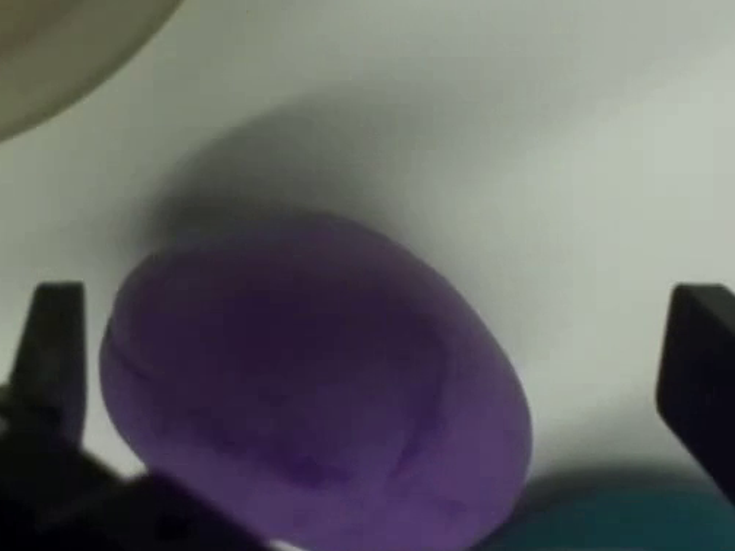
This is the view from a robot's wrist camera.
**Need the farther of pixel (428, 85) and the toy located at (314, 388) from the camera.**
Pixel (428, 85)

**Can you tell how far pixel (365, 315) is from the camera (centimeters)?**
19.3 cm

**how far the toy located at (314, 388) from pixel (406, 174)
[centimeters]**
6.8 cm

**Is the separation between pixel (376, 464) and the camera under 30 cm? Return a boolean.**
True

